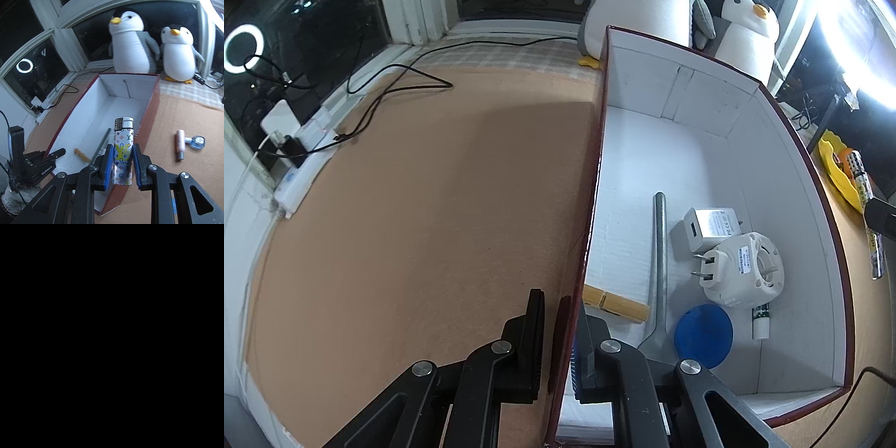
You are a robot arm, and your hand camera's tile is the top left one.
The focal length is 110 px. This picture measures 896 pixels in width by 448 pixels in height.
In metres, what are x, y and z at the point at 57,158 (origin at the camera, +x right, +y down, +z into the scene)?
(-0.141, 0.114, 0.229)

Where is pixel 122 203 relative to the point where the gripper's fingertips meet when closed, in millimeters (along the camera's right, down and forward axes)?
(5, 162, 50)

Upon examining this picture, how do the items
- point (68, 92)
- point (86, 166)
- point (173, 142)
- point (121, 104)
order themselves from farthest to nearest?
1. point (68, 92)
2. point (121, 104)
3. point (86, 166)
4. point (173, 142)

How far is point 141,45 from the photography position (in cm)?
30.7

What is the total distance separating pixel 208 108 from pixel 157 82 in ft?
0.656

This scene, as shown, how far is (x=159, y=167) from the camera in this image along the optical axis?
0.070m

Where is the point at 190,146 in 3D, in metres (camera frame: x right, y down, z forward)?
(0.191, 0.082, 0.199)

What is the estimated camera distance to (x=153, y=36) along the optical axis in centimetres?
31.6

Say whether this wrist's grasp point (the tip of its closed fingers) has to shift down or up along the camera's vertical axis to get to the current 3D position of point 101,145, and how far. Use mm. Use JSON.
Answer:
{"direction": "down", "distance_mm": 49}

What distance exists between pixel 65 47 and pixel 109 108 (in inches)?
21.11

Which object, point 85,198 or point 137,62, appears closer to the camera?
point 85,198

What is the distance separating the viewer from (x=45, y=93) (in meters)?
0.580

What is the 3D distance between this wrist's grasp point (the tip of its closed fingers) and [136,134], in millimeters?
46

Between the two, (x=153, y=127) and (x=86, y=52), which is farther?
(x=86, y=52)

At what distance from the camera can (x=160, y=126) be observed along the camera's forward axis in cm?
26.2

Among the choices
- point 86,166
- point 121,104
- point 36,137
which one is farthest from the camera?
point 36,137

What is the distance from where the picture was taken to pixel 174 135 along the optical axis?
0.764 ft

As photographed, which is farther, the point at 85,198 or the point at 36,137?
the point at 36,137

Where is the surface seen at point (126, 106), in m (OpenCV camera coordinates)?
(0.046, -0.019, 0.346)

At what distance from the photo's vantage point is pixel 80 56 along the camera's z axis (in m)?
0.615

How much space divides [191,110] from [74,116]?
34.0cm

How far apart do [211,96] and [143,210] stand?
0.405m

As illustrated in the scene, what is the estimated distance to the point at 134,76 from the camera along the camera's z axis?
0.274 metres

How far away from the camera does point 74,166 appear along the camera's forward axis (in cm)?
27.7

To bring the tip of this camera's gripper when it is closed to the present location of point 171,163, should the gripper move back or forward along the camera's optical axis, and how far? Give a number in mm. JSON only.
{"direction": "forward", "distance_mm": 71}

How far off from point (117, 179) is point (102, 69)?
572mm

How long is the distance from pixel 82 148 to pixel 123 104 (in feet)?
0.628
